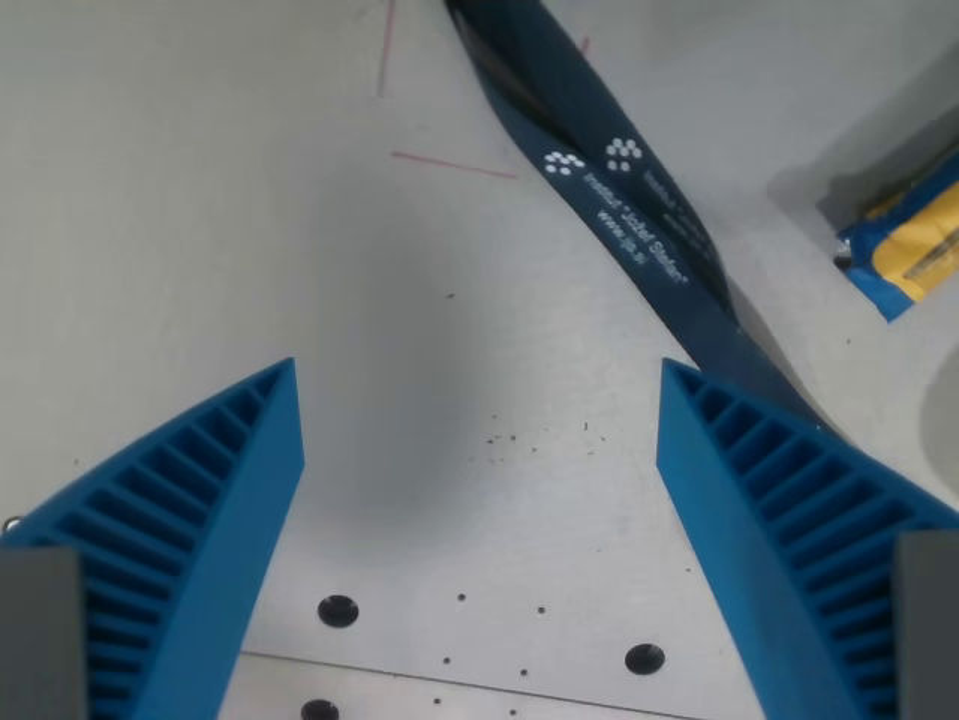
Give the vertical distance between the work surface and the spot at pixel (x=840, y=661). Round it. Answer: It's 25 centimetres up.
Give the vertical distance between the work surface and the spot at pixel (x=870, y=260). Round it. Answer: It's 3 centimetres up.
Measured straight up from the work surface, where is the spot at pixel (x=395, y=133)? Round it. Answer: Its height is 0 centimetres.
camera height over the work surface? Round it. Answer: The camera is at 32 centimetres.
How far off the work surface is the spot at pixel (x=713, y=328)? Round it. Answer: It's 2 centimetres up.
